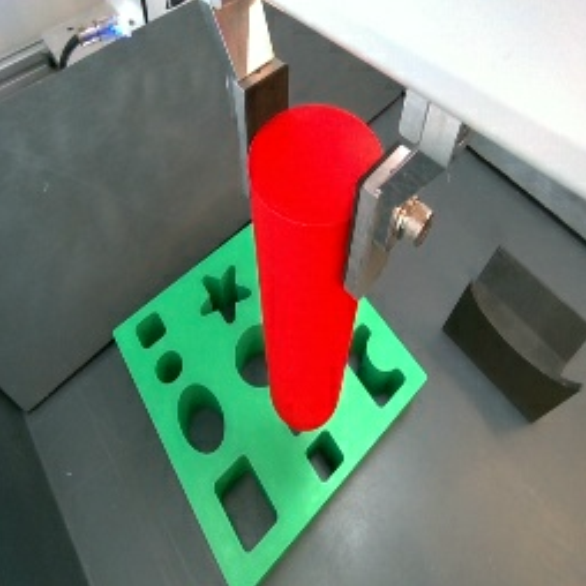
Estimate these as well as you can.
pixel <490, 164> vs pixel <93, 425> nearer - pixel <93, 425>
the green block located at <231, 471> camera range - 0.328 metres
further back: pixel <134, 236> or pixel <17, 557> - pixel <134, 236>
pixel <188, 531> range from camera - 0.339 metres
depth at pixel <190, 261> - 0.452 metres
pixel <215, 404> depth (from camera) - 0.364 metres
